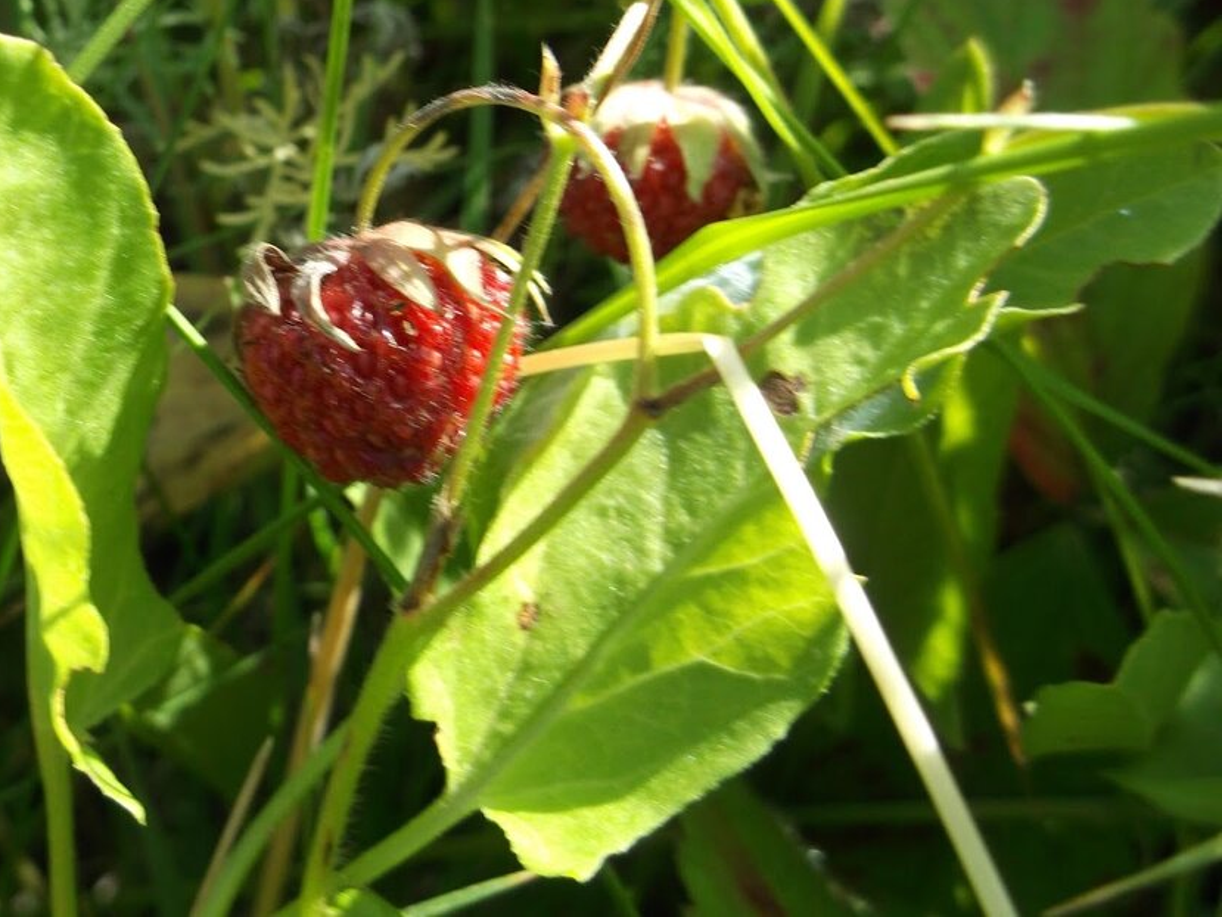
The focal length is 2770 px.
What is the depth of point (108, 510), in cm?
12.7
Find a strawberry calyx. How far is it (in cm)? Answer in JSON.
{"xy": [385, 264], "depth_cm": 12.6}
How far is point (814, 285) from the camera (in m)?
0.127
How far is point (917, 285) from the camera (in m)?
0.123
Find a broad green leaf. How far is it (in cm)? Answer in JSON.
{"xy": [53, 345], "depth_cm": 12.2}
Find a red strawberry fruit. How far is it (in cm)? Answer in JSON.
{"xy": [376, 345], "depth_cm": 12.5}
